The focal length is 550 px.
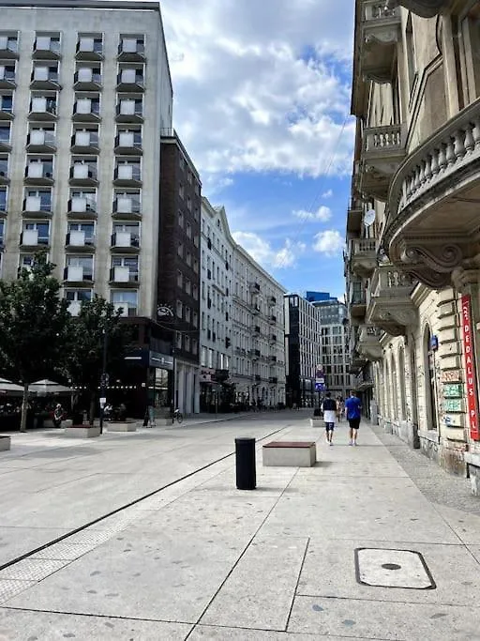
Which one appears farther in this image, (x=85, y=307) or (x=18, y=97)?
(x=18, y=97)

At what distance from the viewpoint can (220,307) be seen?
68.7 m

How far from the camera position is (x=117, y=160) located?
163ft

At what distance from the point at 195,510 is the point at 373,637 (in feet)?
15.6

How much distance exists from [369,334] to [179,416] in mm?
15911

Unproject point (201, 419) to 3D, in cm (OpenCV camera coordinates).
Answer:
(-316, 806, 4431)

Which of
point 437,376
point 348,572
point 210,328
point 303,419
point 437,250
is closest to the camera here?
point 348,572

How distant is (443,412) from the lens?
12430 millimetres

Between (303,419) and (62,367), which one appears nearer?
(62,367)

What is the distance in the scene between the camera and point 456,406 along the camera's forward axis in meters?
11.2

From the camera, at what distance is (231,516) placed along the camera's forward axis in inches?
309

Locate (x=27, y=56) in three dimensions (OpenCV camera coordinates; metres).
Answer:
(-19.70, -24.44, 50.69)

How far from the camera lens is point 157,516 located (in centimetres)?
793

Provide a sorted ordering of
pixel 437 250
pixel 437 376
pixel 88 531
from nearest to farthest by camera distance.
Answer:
pixel 88 531
pixel 437 250
pixel 437 376

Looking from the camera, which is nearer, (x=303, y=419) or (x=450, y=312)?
(x=450, y=312)

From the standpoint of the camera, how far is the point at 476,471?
9.24 m

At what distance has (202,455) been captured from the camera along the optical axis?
54.4 ft

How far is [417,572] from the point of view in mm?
5316

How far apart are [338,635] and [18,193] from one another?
50.9m

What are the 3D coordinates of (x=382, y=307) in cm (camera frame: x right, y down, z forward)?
(436, -40, 1666)

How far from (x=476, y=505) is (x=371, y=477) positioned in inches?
125

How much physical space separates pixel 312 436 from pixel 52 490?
48.5 feet

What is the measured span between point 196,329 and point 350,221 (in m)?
23.2
